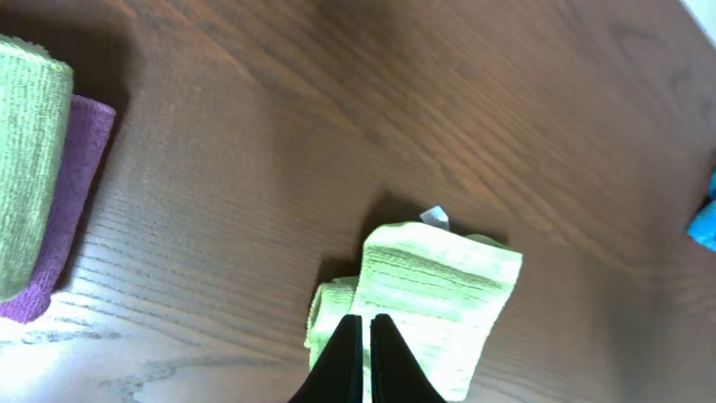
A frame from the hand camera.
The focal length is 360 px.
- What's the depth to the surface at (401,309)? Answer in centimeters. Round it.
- 27 cm
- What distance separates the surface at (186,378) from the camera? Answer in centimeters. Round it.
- 24 cm
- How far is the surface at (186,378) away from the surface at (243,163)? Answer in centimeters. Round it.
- 15 cm
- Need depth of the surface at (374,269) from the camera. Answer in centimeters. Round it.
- 26 cm
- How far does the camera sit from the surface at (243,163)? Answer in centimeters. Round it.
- 25 cm
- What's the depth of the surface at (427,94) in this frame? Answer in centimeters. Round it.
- 30 cm
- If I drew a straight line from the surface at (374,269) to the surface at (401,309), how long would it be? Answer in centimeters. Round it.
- 4 cm
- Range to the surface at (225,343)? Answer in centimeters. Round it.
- 25 cm
